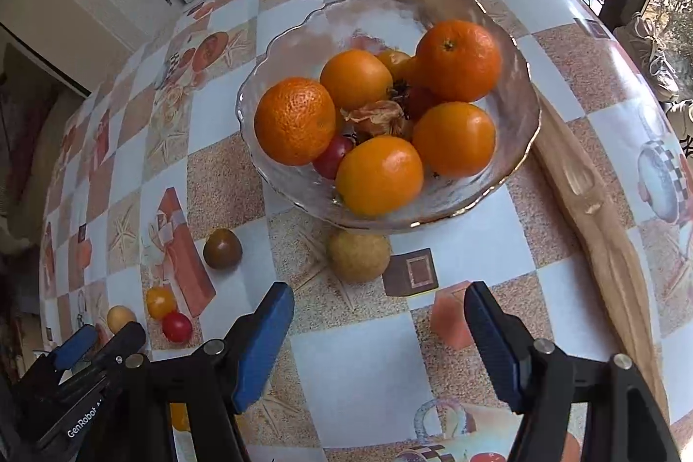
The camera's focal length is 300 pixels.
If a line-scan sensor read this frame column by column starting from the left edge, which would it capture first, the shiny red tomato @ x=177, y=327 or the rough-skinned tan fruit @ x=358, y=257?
the shiny red tomato
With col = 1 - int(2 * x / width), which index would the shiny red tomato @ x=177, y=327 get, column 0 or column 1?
column 1
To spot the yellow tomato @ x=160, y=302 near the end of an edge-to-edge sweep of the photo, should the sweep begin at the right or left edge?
right
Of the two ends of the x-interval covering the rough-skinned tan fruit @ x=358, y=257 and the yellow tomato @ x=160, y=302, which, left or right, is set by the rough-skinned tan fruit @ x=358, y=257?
right
